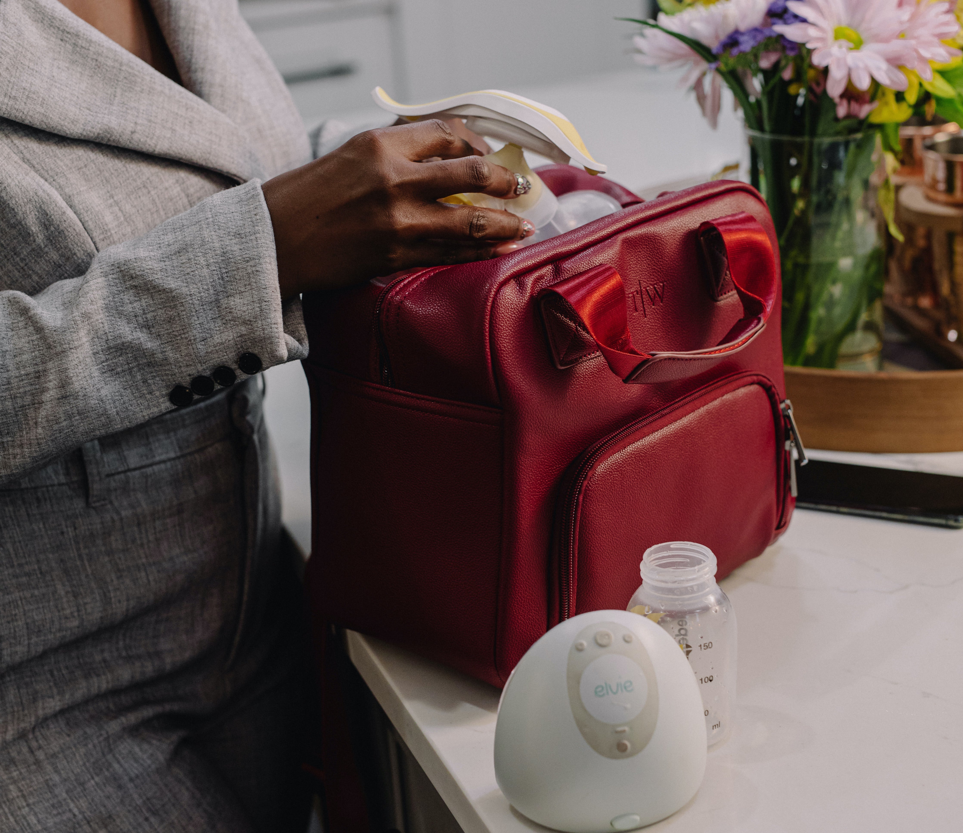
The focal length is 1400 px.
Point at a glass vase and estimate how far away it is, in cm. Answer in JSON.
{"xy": [825, 246], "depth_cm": 111.7}
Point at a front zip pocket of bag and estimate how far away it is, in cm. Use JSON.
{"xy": [672, 492], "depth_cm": 87.5}
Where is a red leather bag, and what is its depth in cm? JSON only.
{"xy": [547, 425], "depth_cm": 81.6}
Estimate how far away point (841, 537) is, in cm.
99.7
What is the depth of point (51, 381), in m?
0.838
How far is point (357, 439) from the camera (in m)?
0.869
